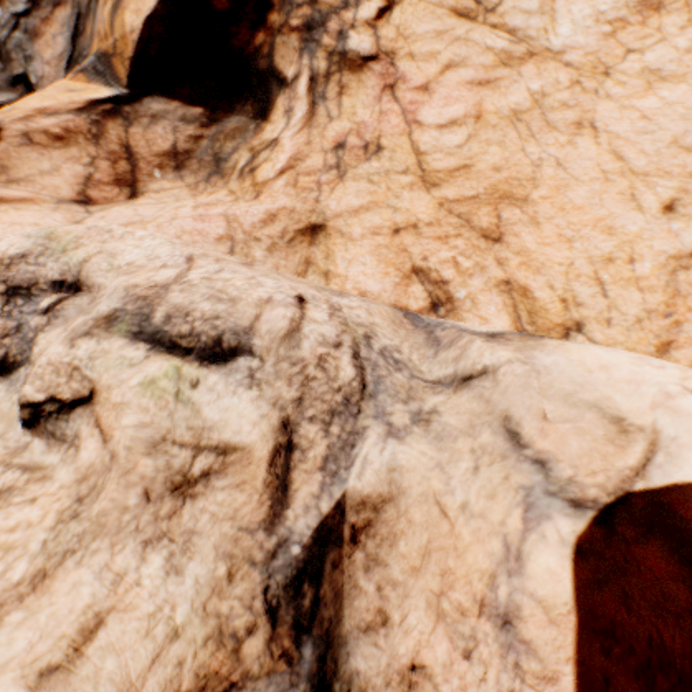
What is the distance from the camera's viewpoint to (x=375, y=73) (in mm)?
10494

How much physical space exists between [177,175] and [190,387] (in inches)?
328

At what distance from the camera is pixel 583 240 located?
28.5 ft

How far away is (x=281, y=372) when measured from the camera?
3803 mm

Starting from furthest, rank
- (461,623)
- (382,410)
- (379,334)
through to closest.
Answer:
(379,334) → (382,410) → (461,623)

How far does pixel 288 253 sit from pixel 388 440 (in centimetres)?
620

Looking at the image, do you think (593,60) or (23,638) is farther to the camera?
(593,60)

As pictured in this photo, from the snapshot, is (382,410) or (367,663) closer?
(367,663)

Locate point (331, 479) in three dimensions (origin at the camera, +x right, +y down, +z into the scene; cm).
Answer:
(-8, 82, 338)

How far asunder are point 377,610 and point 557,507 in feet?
4.19

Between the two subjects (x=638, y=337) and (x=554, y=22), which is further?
(x=554, y=22)

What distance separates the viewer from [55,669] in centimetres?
276

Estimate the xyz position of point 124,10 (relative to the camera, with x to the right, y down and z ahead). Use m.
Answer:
(-4.71, -7.20, 11.13)

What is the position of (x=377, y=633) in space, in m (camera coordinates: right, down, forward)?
(0.18, 1.58, 3.05)

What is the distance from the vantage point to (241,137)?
38.2 feet

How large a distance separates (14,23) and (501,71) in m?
12.7

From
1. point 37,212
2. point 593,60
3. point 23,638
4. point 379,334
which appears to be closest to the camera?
point 23,638

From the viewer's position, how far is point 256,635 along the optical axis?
3.10m

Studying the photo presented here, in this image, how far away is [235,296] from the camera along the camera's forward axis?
407cm

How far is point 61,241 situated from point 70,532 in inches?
134

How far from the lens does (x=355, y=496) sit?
3364 mm

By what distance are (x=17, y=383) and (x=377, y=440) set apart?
3.82 m

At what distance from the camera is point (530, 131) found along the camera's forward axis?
9.93 metres
